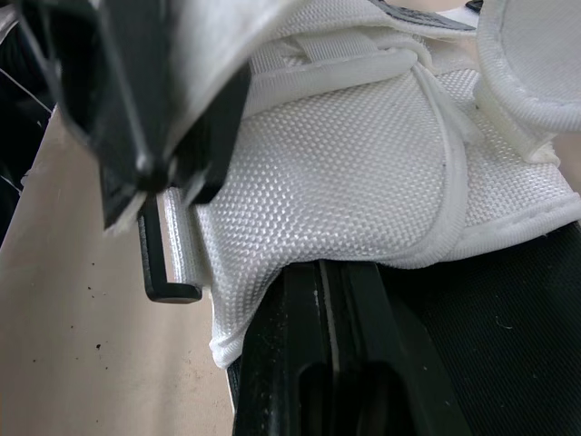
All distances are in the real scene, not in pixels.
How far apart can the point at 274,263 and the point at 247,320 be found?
0.01m

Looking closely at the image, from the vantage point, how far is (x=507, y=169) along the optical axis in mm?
96

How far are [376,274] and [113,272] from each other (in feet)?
0.39

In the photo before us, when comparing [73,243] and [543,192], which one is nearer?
[543,192]

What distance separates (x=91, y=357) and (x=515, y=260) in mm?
144

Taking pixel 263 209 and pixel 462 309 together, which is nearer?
pixel 263 209

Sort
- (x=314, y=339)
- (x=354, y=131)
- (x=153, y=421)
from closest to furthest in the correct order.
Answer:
(x=314, y=339) < (x=354, y=131) < (x=153, y=421)

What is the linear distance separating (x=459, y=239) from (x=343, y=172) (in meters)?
0.04

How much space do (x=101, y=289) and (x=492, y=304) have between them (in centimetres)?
14.1

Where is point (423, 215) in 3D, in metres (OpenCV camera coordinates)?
(0.028, -0.001, 0.076)

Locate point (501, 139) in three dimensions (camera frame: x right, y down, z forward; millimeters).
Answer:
(59, -23, 100)

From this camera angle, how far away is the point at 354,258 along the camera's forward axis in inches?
2.86

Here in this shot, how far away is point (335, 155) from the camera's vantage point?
3.00 inches

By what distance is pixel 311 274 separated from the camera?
71 mm

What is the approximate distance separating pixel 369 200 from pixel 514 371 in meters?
0.06

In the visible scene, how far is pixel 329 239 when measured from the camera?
0.226 ft

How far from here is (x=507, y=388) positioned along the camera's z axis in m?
0.08

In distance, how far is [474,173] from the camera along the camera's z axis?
94 millimetres

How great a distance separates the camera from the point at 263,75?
7.6cm

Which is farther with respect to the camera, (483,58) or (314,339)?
(483,58)

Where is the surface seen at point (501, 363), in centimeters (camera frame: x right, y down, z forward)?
(5.0, 3.5, 8.5)

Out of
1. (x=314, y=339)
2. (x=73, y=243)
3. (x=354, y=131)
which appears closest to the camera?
(x=314, y=339)

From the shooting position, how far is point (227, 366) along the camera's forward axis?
0.09 m
